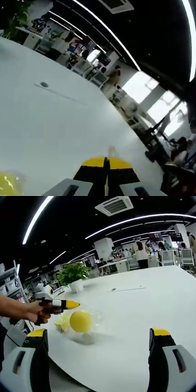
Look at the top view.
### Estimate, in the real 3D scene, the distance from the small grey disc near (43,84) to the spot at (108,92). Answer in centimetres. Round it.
That's roughly 386 cm.

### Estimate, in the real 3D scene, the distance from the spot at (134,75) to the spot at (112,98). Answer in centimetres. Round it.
That's roughly 213 cm.

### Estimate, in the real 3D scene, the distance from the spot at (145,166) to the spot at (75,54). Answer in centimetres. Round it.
That's roughly 330 cm.

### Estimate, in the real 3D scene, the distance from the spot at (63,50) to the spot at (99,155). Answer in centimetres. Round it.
That's roughly 259 cm.

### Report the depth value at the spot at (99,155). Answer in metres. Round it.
0.26 m or so.

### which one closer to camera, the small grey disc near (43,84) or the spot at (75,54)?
The small grey disc near (43,84).

